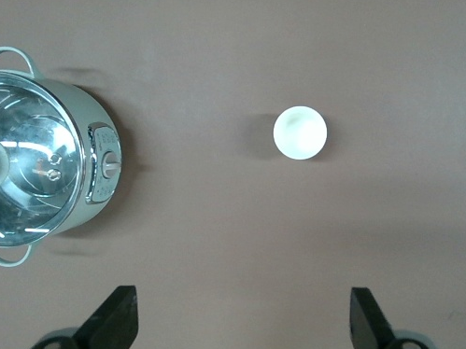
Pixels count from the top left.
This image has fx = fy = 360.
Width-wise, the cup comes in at 0.077 m.
